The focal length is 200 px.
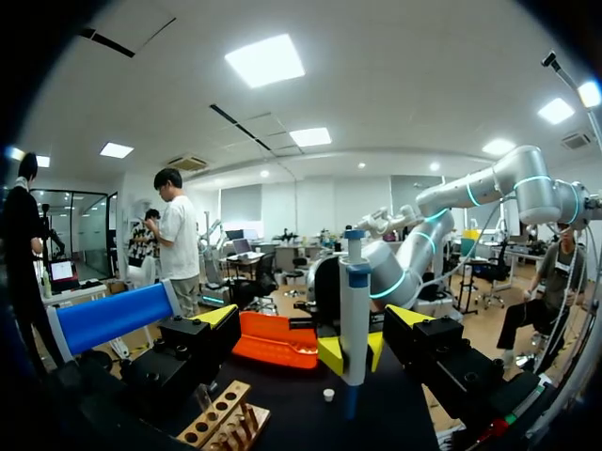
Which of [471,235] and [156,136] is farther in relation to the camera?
[471,235]

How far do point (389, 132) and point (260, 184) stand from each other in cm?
400.9

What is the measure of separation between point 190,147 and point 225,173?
1479 millimetres

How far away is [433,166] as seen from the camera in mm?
3977

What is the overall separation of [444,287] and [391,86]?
246.3 centimetres

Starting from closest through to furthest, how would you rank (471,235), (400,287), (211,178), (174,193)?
(400,287) < (174,193) < (471,235) < (211,178)

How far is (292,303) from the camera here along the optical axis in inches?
114.33

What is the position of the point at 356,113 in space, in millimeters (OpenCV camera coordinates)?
(618, -1649, 2289)

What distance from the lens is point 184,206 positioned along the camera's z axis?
1.22 meters

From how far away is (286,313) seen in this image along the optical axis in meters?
2.56

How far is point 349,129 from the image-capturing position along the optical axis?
9.143ft

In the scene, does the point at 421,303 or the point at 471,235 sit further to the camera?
the point at 471,235

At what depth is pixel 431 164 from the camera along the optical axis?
384.0cm

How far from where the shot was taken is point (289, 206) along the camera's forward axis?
18.040 ft

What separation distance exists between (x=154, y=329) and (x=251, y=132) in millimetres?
3082

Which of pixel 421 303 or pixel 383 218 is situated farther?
pixel 383 218

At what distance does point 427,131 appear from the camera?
99.35 inches

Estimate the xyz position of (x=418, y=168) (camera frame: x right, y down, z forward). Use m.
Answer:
(2.662, -1.642, 4.229)

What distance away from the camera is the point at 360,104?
2.07 meters

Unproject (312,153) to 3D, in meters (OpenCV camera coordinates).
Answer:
(0.051, -1.636, 3.781)

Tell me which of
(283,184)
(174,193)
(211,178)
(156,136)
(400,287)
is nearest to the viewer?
(400,287)

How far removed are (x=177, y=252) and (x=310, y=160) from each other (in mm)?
3372

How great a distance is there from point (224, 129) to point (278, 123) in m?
0.82
